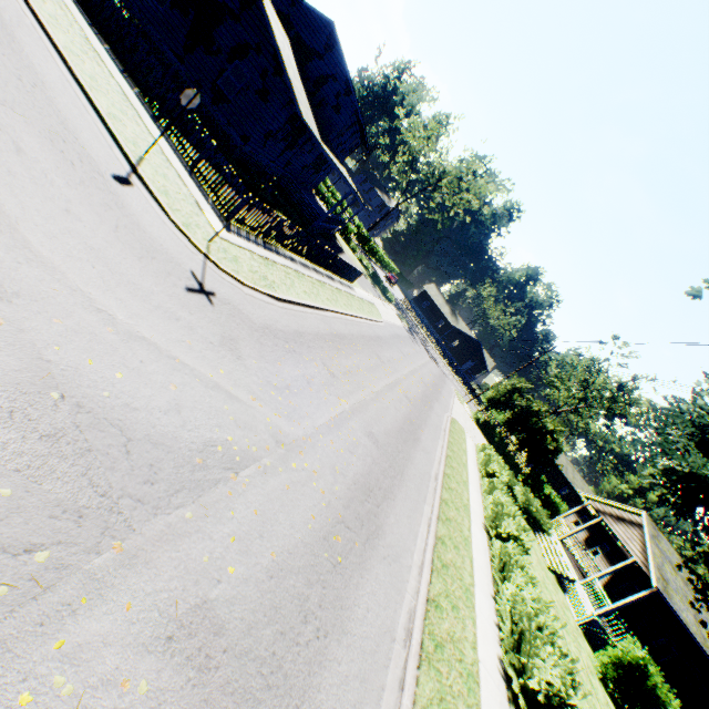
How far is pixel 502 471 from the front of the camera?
2192cm

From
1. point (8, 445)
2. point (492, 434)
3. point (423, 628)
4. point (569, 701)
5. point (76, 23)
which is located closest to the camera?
point (8, 445)

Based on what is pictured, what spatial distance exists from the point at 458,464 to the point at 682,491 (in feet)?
30.4

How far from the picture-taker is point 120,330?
217 inches

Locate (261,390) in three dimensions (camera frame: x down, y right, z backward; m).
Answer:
(0.79, -2.03, -7.79)

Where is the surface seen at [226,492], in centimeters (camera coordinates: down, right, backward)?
(206, -191, -530)

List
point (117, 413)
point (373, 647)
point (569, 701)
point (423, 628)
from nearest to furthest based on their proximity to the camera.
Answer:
point (117, 413), point (373, 647), point (423, 628), point (569, 701)

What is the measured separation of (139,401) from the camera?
501cm

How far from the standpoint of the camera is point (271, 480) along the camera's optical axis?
6.29 meters

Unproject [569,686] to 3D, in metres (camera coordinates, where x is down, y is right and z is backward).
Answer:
(7.85, 5.10, -8.39)

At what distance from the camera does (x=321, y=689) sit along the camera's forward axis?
4629 mm

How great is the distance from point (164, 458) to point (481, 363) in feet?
228

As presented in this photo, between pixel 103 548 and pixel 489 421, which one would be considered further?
pixel 489 421

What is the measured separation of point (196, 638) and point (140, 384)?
329cm

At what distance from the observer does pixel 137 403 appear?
4.98 metres

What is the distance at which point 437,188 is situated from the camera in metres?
58.7

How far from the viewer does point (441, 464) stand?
1619cm

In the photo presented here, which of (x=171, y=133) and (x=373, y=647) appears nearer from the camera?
(x=373, y=647)

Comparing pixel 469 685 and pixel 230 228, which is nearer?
pixel 469 685

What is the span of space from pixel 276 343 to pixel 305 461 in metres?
3.64

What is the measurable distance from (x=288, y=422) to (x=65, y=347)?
431 cm

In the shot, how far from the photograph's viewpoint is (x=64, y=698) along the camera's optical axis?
9.12 feet

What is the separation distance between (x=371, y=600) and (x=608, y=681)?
725 inches
